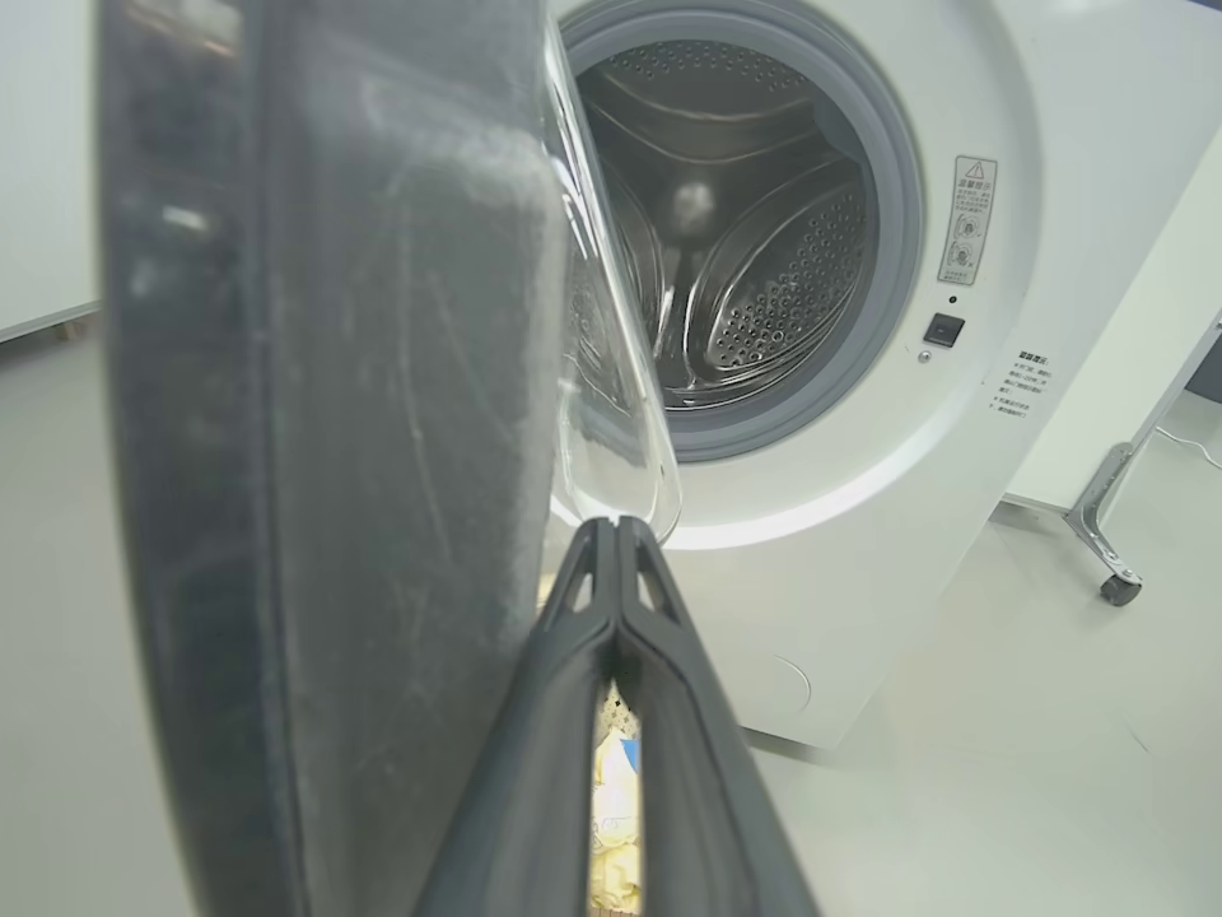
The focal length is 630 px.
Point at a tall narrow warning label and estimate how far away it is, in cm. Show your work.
Location: (974, 219)
Edges: (958, 285), (978, 158)
Apparent span = √((978 - 958)² + (285 - 158)²) = 129 px
True span ≈ 8.2 cm
Depth = focal length · true span / apparent span = 630 · 8.2 / 129 = 40.0 cm
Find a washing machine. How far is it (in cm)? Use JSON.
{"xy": [852, 547], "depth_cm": 52.9}
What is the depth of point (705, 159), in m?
0.714
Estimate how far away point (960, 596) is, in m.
0.991
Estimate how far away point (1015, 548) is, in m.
1.167
